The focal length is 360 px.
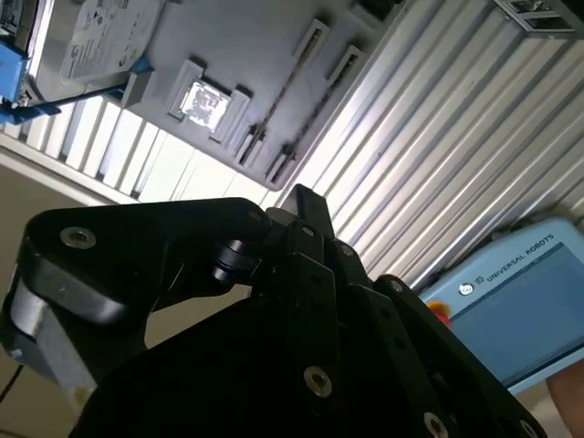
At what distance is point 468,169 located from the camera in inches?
14.73

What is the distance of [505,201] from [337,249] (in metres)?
0.348

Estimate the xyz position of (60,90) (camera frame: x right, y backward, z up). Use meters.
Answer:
(-0.145, -0.224, 0.080)

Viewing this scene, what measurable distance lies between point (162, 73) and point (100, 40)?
92 mm

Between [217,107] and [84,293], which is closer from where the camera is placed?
[84,293]

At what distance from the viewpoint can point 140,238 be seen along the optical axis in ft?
0.266

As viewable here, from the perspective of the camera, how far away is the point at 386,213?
0.399 meters

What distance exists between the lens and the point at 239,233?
103mm

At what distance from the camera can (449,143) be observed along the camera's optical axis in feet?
1.186

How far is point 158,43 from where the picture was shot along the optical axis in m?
0.313

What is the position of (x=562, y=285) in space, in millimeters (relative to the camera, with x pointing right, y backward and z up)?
(309, -407, -76)

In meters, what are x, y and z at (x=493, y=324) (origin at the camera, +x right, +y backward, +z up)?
(0.245, -0.434, -0.129)

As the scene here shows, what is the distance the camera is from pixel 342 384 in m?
0.065

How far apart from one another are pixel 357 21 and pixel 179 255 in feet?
0.948

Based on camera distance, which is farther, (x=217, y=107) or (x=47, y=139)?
(x=47, y=139)

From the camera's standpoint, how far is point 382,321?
8.6 cm

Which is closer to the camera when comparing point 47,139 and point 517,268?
point 47,139

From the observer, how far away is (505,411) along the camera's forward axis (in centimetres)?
7.9

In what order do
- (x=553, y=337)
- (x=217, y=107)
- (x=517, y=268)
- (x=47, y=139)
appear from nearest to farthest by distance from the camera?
(x=217, y=107)
(x=47, y=139)
(x=517, y=268)
(x=553, y=337)

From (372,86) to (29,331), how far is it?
32.9 centimetres

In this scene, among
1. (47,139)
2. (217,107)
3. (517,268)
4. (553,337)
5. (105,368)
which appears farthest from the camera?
(553,337)

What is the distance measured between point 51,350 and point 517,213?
1.462 ft

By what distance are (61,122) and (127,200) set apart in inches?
3.86
